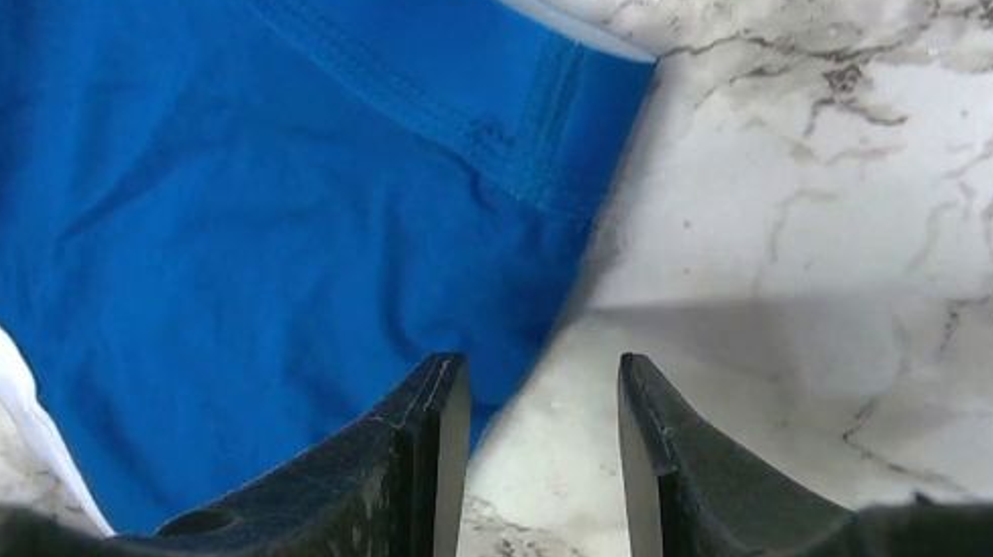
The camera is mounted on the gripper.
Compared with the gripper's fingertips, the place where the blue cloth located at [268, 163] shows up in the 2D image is higher.
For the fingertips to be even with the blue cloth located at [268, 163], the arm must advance 5 cm.
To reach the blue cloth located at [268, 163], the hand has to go left.
